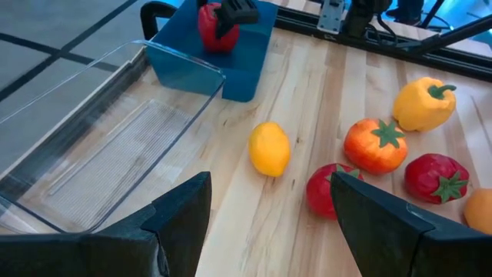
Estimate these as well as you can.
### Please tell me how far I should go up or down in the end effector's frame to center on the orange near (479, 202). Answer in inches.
4.8 inches down

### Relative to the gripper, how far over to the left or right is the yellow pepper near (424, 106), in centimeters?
25.6 centimeters to the right

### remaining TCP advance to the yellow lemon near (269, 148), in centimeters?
about 19.8 centimeters

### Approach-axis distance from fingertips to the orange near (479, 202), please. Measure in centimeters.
about 17.0 centimeters

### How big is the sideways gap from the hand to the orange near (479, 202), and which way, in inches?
11.0 inches to the right

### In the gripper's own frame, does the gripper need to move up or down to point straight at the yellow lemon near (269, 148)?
down

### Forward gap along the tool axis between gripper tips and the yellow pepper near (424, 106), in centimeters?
about 27.4 centimeters

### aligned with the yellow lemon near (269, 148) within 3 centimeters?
no

